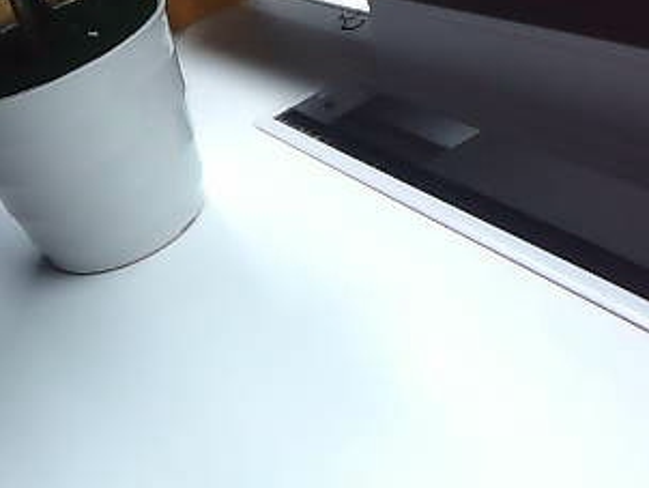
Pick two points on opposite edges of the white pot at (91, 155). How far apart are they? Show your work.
Real size ≈ 11.5 cm
Edge pixels: (0, 199), (183, 101)
Apparent size = √((183 − 0)² + (199 − 101)²) = 208 px
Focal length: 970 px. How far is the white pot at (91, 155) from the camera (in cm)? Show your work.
Depth = focal length × real size ÷ apparent size = 970 × 11.5 ÷ 208 = 53.6 cm
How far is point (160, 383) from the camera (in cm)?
50.5
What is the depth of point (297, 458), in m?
0.426
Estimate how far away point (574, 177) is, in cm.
52.4
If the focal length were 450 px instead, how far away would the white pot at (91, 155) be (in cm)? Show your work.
Depth = focal length × real size ÷ apparent size = 450 × 11.5 ÷ 208 = 24.9 cm
